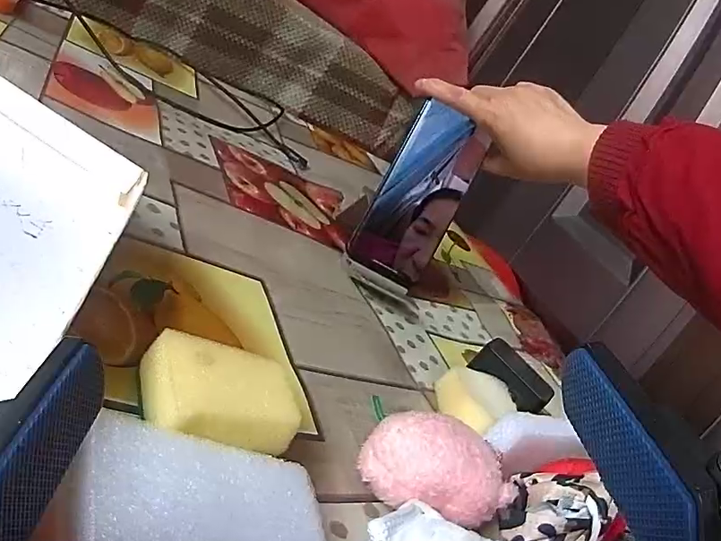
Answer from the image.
1. In pixel coordinates where y counts downward from the top row, which of the phone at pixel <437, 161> or the white foam block at pixel <158, 501> has the smaller y value?
the phone
2. If I'm facing the camera, should I look to my right or left of the white foam block at pixel <158, 501> to find the phone?
left
3. Would a stick that only spans the distance from the camera to the pink pompom be long enough to touch the phone from the camera?
no
4. Does the pink pompom fail to be farther from the lens than the phone?
yes
5. Counting items across the picture from one side, which side, right or left, should you count from for the pink pompom to be counted before the yellow sponge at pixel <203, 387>?
right
6. Taking the top-left corner as the origin, which would have the maximum y pixel coordinate, the phone or the white foam block at pixel <158, 501>?
the white foam block
